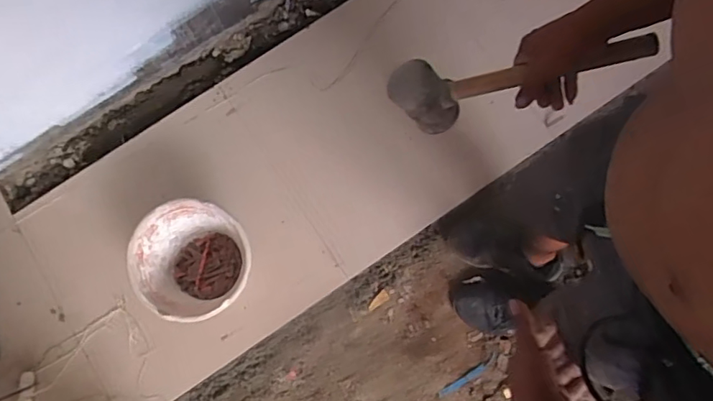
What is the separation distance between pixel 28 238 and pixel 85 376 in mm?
350

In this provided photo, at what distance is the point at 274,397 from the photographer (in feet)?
4.093

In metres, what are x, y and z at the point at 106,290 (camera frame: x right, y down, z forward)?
(-0.579, 0.209, 1.263)

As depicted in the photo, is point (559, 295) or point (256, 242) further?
point (256, 242)

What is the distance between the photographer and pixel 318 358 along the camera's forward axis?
4.150 feet

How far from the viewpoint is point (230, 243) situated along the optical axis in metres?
1.260

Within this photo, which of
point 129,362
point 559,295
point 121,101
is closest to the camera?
point 559,295

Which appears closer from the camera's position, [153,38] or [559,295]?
[559,295]

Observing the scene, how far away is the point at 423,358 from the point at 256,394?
390mm

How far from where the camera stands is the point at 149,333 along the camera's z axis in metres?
1.234

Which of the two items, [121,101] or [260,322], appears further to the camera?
[121,101]

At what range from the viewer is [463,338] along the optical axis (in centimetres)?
125.3

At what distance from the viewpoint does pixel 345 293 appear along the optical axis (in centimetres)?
126.4

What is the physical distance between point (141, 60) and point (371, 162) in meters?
0.598

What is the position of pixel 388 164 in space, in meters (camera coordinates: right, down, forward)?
(0.077, -0.087, 1.316)

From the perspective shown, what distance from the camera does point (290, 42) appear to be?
137.7cm

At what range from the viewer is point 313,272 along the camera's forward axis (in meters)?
1.257

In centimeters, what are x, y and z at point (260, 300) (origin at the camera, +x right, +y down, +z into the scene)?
(-21.9, 22.9, 124.9)

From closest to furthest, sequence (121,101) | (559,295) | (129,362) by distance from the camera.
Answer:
(559,295) → (129,362) → (121,101)

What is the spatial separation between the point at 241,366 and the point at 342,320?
249 millimetres

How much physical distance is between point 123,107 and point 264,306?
620mm

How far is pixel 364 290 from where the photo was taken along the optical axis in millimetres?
1271

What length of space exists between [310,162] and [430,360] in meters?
0.538
